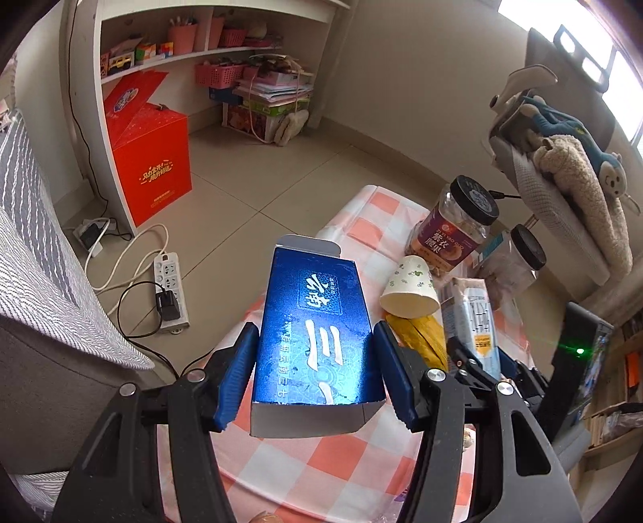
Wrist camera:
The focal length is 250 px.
Can you tell how far the spot at (485, 95) is from the camera (centimetres)? Just the number.
70.2
For my depth test, please say which of the spot at (428, 399) and the spot at (259, 161) is the farther object.
spot at (259, 161)
Tell me: the spot at (328, 124) or the spot at (456, 235), which is nearer the camera?
spot at (456, 235)
what is distance of the spot at (109, 274) to the camera
(in centimetres) Just the number.
51.6
